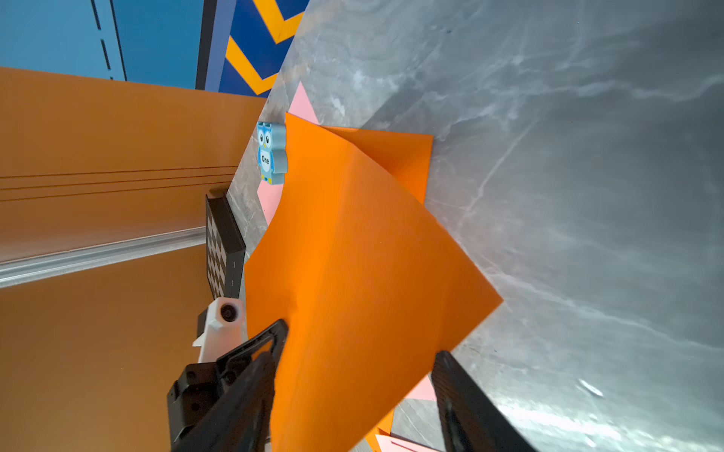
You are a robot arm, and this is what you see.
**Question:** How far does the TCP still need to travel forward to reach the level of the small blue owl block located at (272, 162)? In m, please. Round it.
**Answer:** 0.25

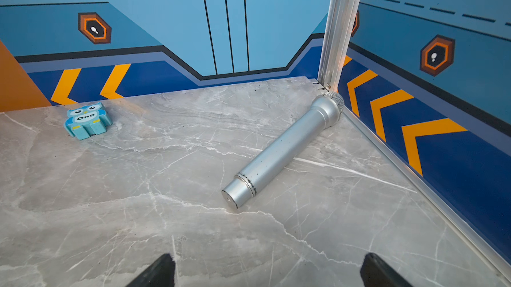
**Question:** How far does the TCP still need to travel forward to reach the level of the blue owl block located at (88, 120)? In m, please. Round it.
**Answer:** 0.22

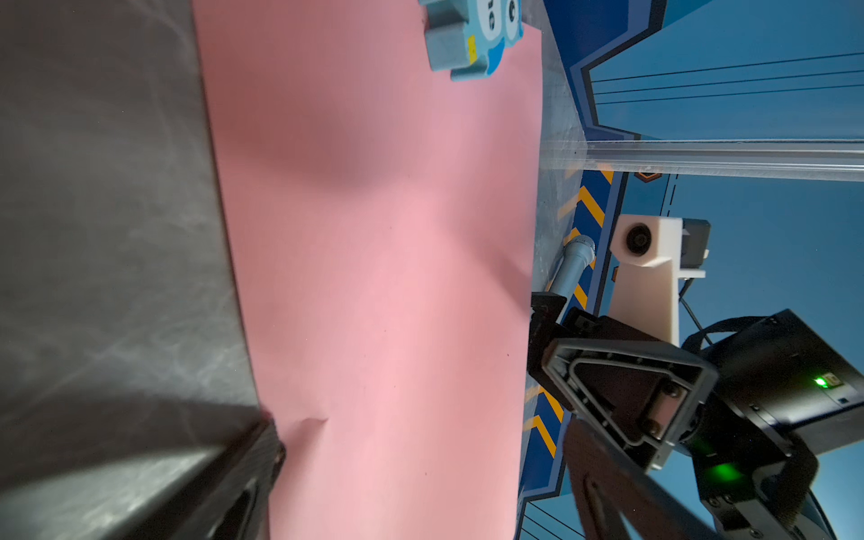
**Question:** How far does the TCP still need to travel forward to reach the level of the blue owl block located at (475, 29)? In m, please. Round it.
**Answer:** 0.09

